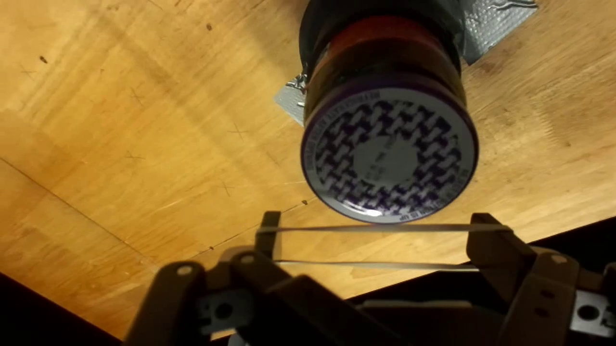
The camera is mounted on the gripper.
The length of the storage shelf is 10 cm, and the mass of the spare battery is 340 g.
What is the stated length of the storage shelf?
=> The stated length of the storage shelf is 10 cm.
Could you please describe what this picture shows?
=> The picture shows a jar with a purple and white patterned lid on a wooden surface, viewed from above, with dark gripper parts at the bottom edge.
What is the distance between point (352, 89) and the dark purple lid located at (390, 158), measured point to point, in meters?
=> 0.033
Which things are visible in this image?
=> A jar with a patterned lid, a black holder around it, pieces of silver tape, a wooden surface and a dark gripper are visible.
